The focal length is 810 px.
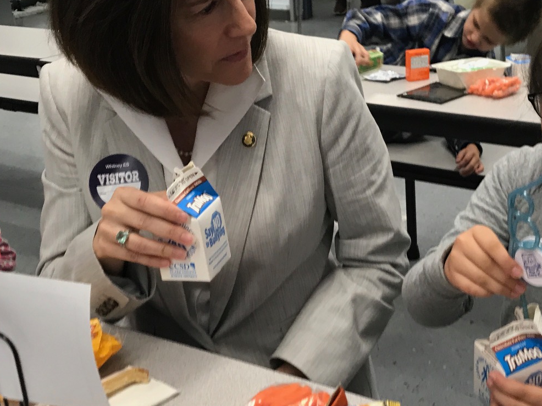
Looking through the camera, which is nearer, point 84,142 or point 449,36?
point 84,142

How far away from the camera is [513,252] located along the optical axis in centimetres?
101

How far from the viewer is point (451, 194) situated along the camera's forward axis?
363 cm

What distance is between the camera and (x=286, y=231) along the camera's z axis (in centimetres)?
124

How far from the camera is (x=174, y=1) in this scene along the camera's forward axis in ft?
3.56

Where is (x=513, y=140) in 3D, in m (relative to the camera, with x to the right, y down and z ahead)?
(0.64, -0.17, 2.09)

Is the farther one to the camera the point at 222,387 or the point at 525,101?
the point at 525,101

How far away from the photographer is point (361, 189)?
1.26m

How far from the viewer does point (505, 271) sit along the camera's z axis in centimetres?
97

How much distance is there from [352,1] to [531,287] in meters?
6.61

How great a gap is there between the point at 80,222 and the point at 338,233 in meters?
0.41

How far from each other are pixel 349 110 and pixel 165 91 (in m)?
0.29

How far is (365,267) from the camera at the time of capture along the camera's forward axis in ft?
4.25

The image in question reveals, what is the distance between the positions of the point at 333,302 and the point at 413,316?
0.46 ft

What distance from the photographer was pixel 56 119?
1.31 meters

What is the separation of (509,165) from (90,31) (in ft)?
2.16

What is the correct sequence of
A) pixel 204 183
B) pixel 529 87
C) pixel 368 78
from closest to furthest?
pixel 204 183
pixel 529 87
pixel 368 78

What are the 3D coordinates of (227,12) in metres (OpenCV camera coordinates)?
(-0.06, -0.26, 1.10)

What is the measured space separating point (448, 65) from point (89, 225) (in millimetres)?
1600

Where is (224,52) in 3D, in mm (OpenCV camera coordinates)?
(-64, -208, 1124)

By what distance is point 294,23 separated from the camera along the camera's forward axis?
23.0 feet

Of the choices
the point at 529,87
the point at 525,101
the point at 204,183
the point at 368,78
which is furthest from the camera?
the point at 368,78

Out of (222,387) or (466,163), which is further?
(466,163)
